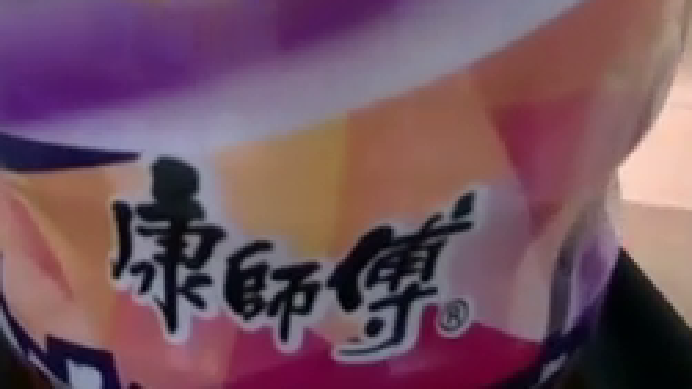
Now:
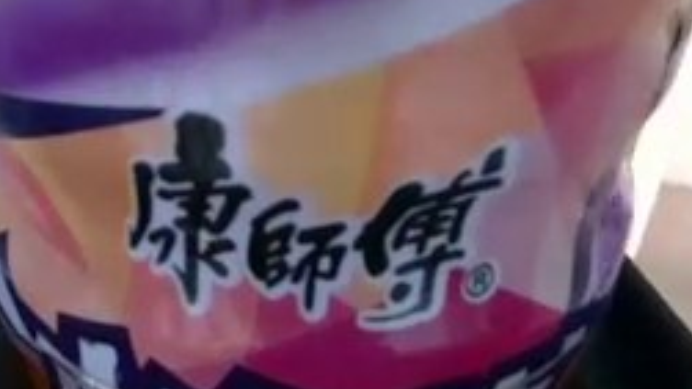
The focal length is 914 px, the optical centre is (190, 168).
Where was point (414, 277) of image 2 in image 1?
moved
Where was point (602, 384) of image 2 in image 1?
on the gripper
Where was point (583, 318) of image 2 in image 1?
on the gripper
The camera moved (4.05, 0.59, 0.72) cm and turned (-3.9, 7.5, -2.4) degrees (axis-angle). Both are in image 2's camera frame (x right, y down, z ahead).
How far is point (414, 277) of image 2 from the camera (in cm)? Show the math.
Same point in image 1: it moved, so can't triangulate
Depth ≈ 6.7 cm
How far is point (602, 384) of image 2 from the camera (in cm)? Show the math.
Same point in image 1: it moves with the camera, so can't triangulate
Depth ≈ 8.4 cm
